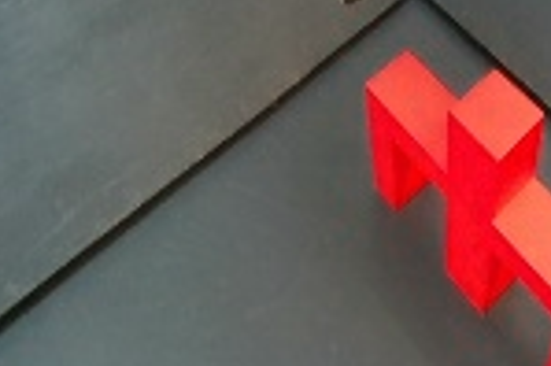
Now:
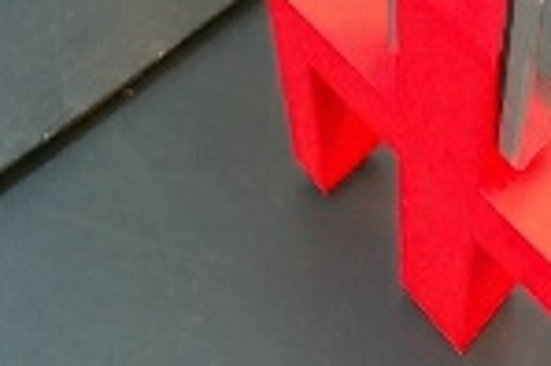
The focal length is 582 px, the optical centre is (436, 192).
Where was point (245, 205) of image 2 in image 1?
[356, 191]
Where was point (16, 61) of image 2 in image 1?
[214, 85]
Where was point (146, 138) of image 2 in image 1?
[289, 139]
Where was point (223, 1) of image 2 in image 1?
[338, 41]
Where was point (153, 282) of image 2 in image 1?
[300, 237]
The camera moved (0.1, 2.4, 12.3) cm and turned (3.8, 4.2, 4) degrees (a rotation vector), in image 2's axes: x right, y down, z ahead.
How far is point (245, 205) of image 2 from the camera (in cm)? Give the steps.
In image 1: (356, 191)
Lens distortion: small
Corrected for the turn = (356, 191) rotated by (-3.8, -4.2, -4) degrees = (313, 237)
Parallax in x = 313 - 245 = 68 px
Pixels from centre = 313 - 436 = -123 px
Depth = (focal length * move right - pixels from centre * move ahead) / parallax = (582 * 0.1 - (-123) * 12.3) / 68 = (58.2 - (-1512.9)) / 68 = 1571.1 / 68 = 23.1 cm
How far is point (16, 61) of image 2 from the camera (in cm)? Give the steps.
In image 1: (214, 85)
Lens distortion: small, but non-square pixels can throw off triangulation
Estimated depth ≈ 23.2 cm
